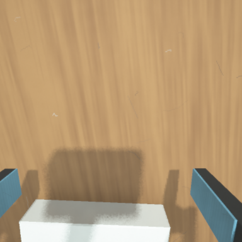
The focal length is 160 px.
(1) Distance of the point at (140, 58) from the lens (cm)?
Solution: Approximately 10.1 centimetres.
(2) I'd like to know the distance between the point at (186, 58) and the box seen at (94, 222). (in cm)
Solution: Straight line: 12.1 centimetres.
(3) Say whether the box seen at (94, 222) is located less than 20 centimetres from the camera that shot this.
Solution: Yes.
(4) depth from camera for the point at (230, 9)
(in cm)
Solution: Somewhere near 9.4 centimetres.
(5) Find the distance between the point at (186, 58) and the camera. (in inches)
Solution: Maybe 4.0 inches.
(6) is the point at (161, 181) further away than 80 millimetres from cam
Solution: Yes.
